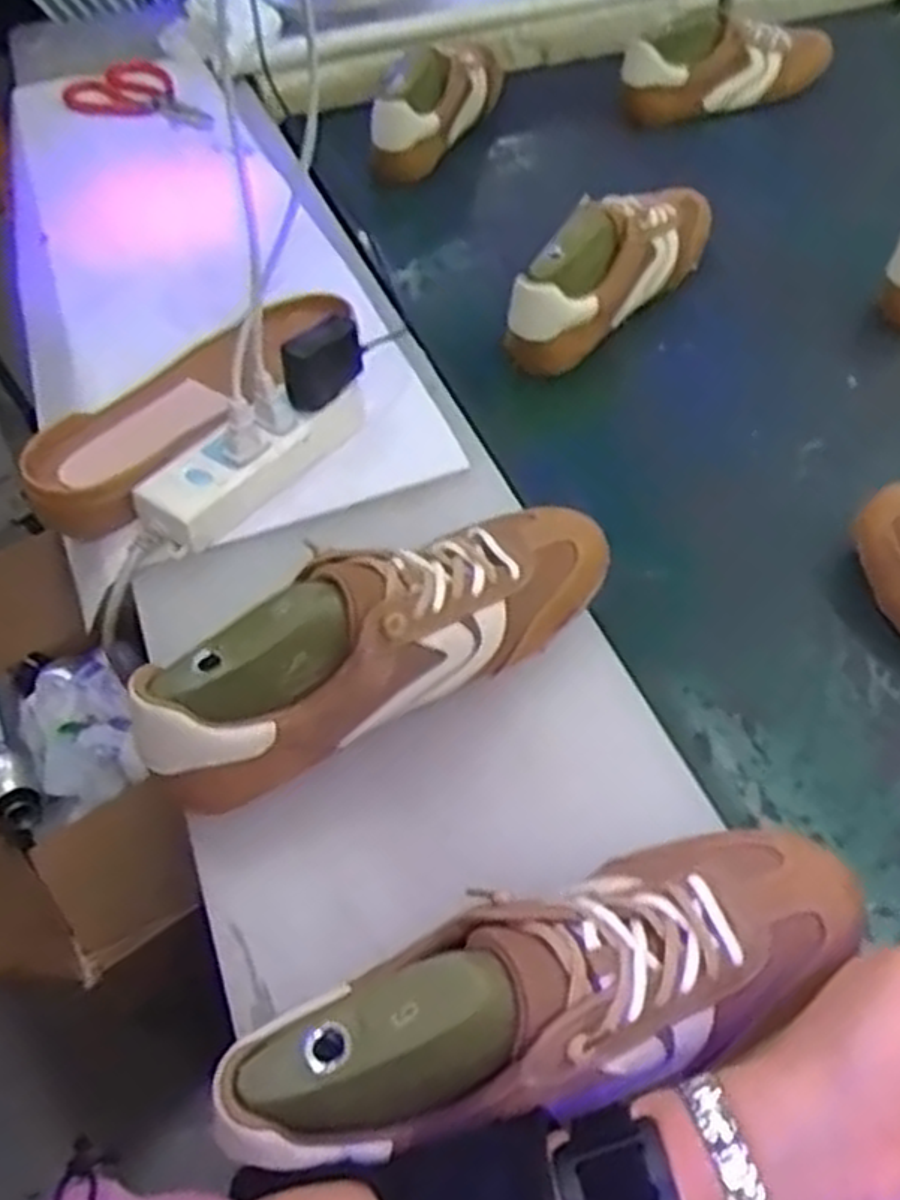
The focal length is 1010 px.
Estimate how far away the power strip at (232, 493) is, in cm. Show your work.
Edge pixels: (152, 534), (355, 385)
Real span ≈ 16.3 cm
Span in pixels = √((355 − 152)² + (534 − 385)²) = 252 px
Depth = focal length × real span ÷ span in pixels = 1010 × 16.3 ÷ 252 = 65.3 cm
